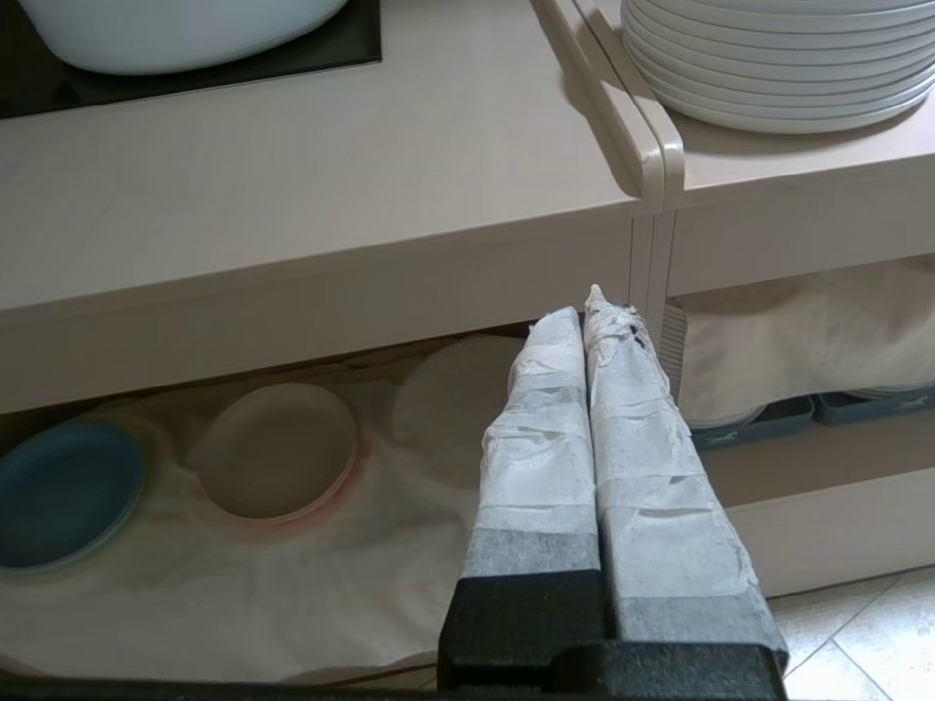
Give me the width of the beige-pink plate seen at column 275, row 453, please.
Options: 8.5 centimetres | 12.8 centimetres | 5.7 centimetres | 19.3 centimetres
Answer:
19.3 centimetres
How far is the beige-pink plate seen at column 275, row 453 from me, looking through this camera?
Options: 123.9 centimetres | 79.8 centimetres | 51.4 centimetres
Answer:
79.8 centimetres
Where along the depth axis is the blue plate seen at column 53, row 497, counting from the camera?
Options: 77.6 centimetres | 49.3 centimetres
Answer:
77.6 centimetres
